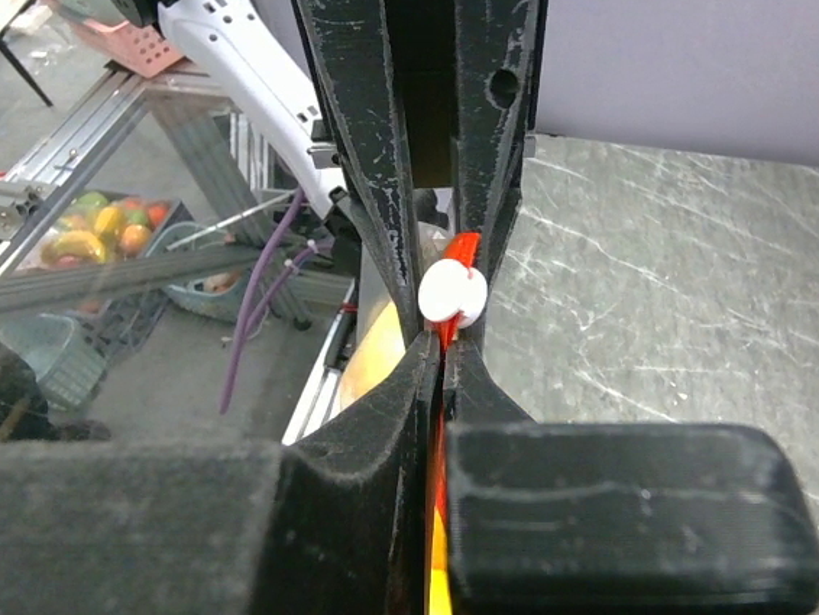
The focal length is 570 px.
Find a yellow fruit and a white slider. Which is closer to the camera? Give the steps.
Yellow fruit: pixel (109, 225), depth ≈ 71.8 cm
White slider: pixel (453, 290), depth ≈ 13.8 cm
Compare the depths: 13.8 < 71.8
Closer to the camera: white slider
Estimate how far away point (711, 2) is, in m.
0.56
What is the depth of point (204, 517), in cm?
3.3
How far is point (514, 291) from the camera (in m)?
0.56
